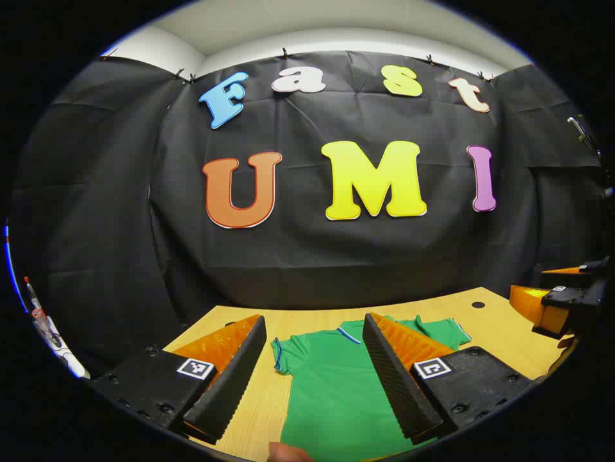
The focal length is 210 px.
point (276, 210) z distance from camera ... 66.0 centimetres.
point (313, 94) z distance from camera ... 66.2 centimetres.
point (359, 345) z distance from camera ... 39.6 centimetres.
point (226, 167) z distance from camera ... 67.4 centimetres.
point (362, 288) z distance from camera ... 63.1 centimetres.
